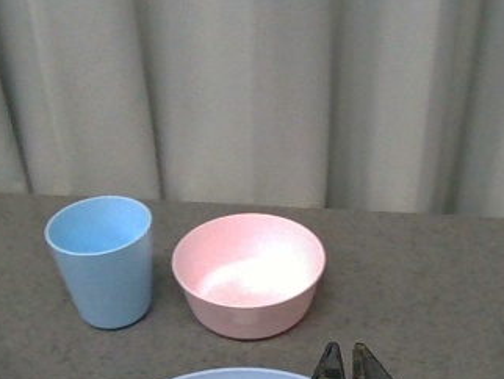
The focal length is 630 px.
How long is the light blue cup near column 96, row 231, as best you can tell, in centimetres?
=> 10.4
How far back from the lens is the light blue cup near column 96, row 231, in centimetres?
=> 51.3
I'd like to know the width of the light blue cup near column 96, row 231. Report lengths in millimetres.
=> 68
